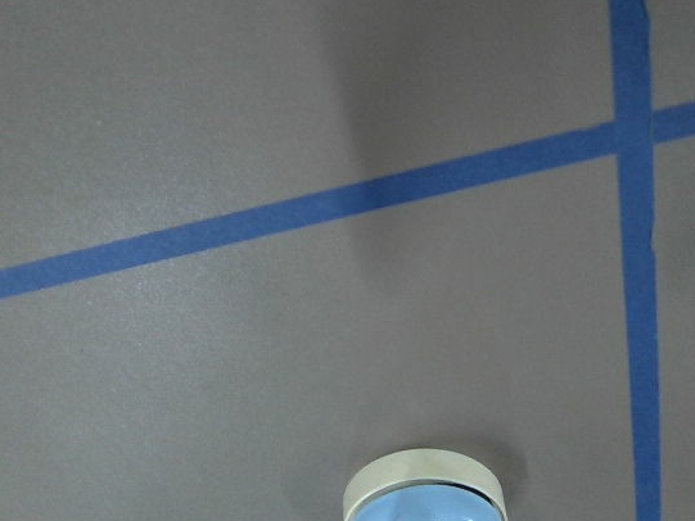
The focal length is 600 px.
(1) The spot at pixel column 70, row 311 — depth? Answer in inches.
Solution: 8.0
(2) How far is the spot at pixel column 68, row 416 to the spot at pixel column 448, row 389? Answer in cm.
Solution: 14.4
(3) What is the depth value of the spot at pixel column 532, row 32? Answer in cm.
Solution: 15.6
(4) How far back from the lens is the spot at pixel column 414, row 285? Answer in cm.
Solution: 19.6
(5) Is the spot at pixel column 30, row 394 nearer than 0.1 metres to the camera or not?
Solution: no
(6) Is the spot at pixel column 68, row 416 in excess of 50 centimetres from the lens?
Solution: no
